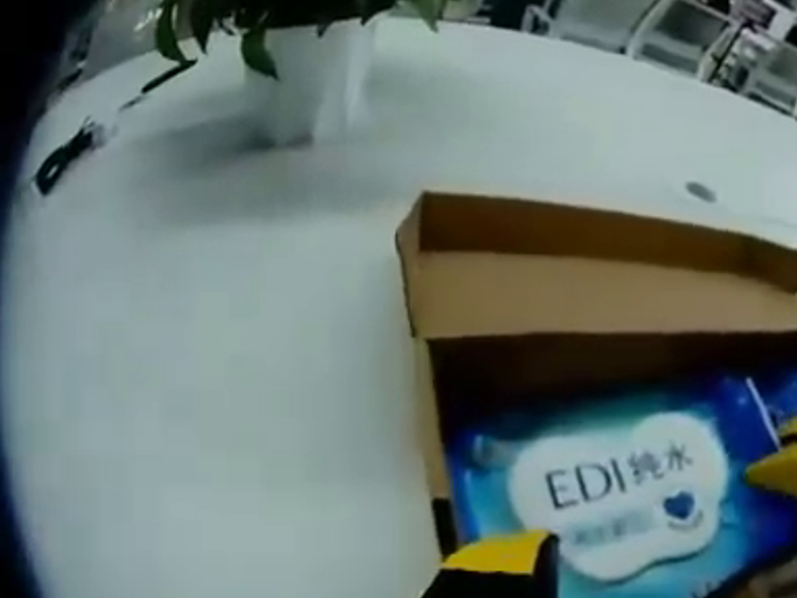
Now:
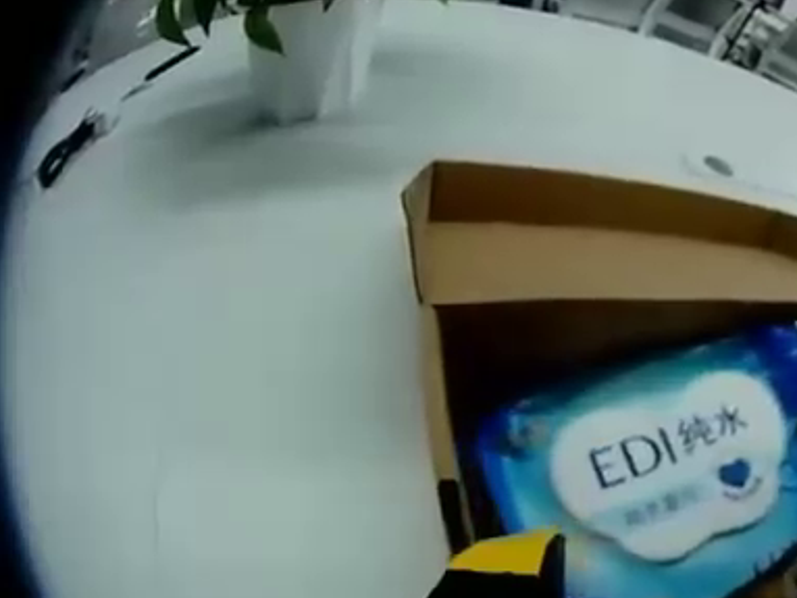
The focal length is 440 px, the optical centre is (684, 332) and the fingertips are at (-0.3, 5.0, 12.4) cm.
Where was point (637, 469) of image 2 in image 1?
[589, 494]
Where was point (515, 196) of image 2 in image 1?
[501, 227]
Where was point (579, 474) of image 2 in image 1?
[535, 494]
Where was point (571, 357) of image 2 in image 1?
[553, 386]
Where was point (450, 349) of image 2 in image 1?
[440, 380]
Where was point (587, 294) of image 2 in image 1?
[568, 328]
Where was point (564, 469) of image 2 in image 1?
[522, 489]
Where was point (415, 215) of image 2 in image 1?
[405, 247]
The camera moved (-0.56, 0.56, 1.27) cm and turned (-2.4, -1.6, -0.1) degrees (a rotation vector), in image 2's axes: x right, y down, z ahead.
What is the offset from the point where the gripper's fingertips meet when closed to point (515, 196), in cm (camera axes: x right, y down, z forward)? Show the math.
Same point in image 1: (501, 227)
Lens distortion: too large to triangulate
Depth: about 26.9 cm
Right of the camera: about -11.4 cm
Down from the camera: about -9.1 cm
From the fingertips = (right, down, depth) - fingertips = (-11.4, -9.1, 26.9) - (-0.3, 5.0, 12.4) = (-11.1, -14.1, 14.5) cm
Between the fingers? no
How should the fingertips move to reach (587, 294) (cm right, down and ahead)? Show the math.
Same point in image 1: (568, 328)
Lens distortion: too large to triangulate
Depth: about 16.9 cm
Right of the camera = (x - centre x) * depth / focal length = (587 - 684) * 16.9 / 440 = -3.7 cm
Down from the camera = (y - centre y) * depth / focal length = (294 - 332) * 16.9 / 440 = -1.5 cm
From the fingertips = (right, down, depth) - fingertips = (-3.7, -1.5, 16.9) - (-0.3, 5.0, 12.4) = (-3.4, -6.5, 4.5) cm
Between the fingers? no
